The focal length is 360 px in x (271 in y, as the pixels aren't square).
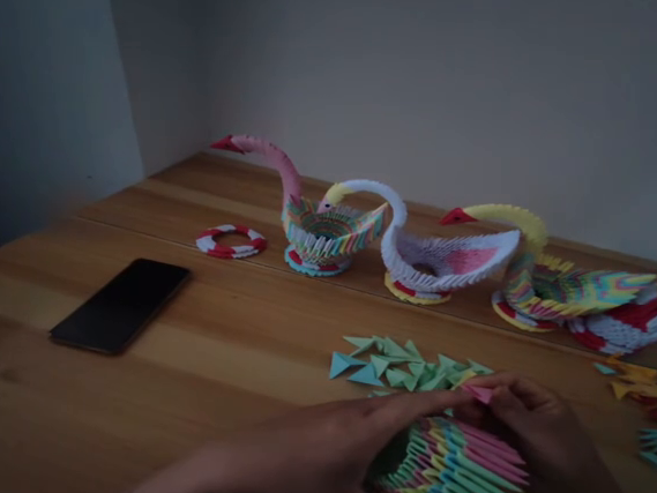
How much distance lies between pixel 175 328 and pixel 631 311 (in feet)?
1.830

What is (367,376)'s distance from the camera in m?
0.372

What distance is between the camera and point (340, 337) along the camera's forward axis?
16.64 inches

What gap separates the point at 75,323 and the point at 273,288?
227 mm

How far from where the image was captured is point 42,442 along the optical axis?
0.829 ft

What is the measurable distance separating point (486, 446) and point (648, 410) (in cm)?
34.2

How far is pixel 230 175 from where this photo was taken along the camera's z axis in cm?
74.3

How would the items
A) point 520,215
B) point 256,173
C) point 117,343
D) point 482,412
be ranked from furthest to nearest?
point 256,173, point 520,215, point 117,343, point 482,412

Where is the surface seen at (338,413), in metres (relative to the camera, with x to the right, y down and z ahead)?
(0.006, 0.141, 0.218)

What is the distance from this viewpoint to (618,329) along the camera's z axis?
0.474 metres

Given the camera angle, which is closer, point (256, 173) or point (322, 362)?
point (322, 362)

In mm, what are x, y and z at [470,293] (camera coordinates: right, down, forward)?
(216, 97, 558)

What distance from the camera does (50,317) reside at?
36.4 centimetres

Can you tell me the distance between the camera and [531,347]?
47.5 cm

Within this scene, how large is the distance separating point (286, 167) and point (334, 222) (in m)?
0.140

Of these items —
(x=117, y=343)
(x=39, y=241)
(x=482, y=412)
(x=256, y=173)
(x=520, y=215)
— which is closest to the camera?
(x=482, y=412)

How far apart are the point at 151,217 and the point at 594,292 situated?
653 mm

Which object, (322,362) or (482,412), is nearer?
(482,412)

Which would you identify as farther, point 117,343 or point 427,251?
point 427,251

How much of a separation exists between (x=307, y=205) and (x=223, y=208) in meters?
0.198

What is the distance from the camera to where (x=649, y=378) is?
1.459ft

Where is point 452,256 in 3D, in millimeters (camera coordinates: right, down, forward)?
(177, 20, 527)

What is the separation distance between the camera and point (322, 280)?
51.4 cm
